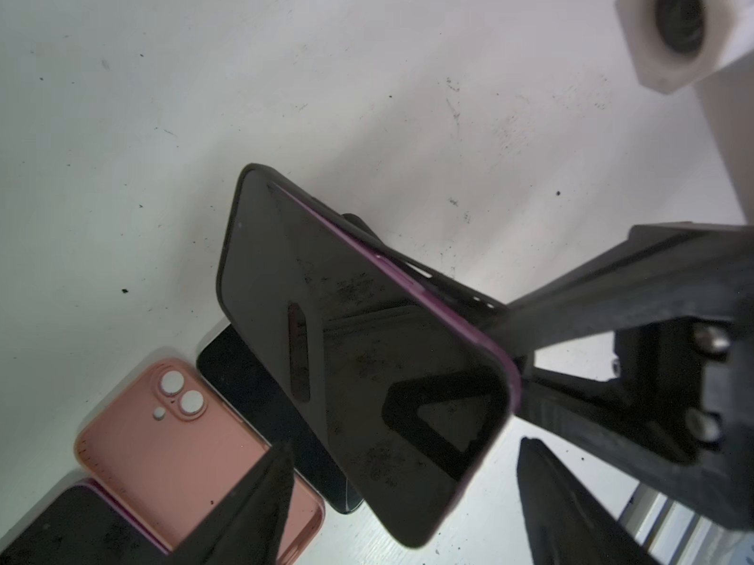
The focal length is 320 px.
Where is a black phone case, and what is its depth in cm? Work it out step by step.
Position in the image: (230, 368)
Opposite edges: (211, 343), (348, 513)
Size in the image = √((348 - 211)² + (513 - 343)²) = 218 px
Physical size ≈ 14.3 cm
Distance = focal length · physical size / size in the image = 320 · 14.3 / 218 = 21.0 cm
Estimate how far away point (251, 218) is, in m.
0.145
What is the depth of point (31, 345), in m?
0.201
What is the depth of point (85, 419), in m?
0.202
